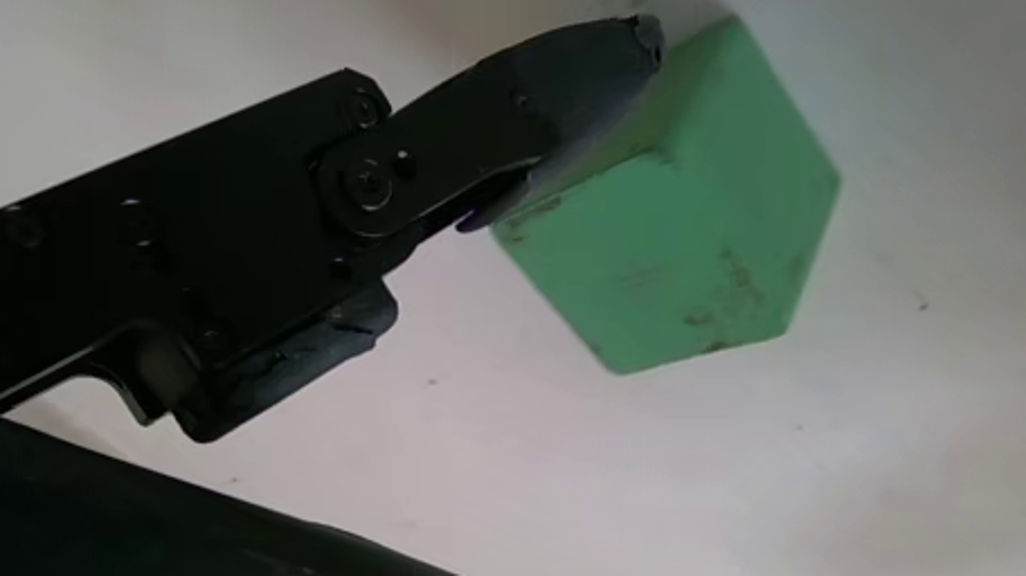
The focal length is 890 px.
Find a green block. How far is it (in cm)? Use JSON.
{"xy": [673, 246], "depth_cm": 16.8}
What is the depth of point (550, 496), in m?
0.36
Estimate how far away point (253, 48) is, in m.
0.25
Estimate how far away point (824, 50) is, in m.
0.18
